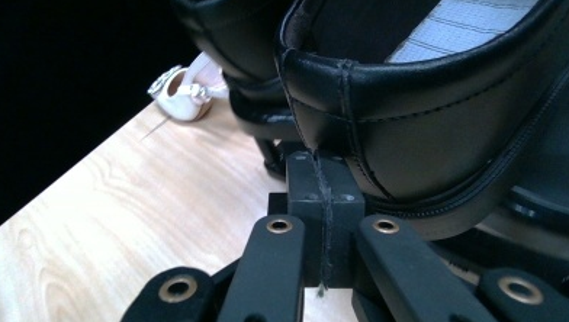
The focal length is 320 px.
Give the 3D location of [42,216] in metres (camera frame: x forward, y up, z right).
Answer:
(0.416, -0.074, -0.318)

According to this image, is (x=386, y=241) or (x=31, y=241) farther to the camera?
(x=31, y=241)

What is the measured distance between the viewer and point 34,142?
55.4 cm

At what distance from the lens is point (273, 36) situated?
178 millimetres

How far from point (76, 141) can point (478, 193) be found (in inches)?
26.83

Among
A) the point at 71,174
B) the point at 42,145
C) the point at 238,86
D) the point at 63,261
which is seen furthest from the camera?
the point at 42,145

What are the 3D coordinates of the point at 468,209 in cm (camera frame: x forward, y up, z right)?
(11.5, -1.8, 6.8)

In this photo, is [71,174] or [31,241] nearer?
[31,241]

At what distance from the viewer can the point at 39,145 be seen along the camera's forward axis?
56.0 centimetres

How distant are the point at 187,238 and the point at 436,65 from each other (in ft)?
0.953

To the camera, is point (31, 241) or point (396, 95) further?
point (31, 241)

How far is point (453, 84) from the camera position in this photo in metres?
0.074

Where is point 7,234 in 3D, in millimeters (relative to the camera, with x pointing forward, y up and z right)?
(415, -96, -362)

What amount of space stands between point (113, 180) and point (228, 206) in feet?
0.632

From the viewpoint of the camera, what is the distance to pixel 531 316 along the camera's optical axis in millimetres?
48

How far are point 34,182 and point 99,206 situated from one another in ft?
0.916

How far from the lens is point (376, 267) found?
6.3 centimetres

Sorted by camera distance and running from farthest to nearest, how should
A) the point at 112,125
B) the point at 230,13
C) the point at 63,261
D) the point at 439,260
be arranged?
the point at 112,125 > the point at 63,261 > the point at 230,13 > the point at 439,260

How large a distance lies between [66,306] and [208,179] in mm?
182

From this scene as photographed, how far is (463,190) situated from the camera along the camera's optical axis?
0.109m

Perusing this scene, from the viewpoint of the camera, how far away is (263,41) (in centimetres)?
17.7

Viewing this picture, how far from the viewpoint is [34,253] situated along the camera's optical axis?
1.227 ft
